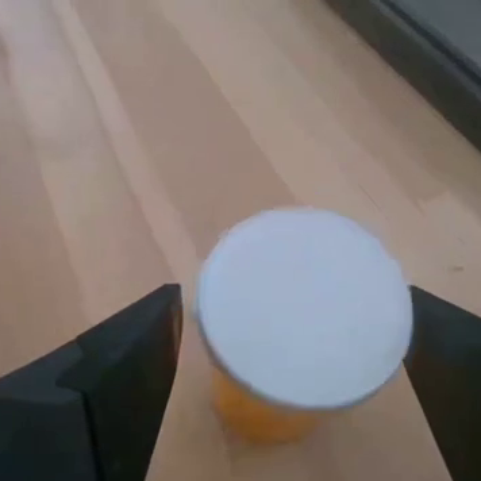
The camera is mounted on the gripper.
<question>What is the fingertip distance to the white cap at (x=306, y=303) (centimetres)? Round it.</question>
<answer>It's 1 cm.</answer>
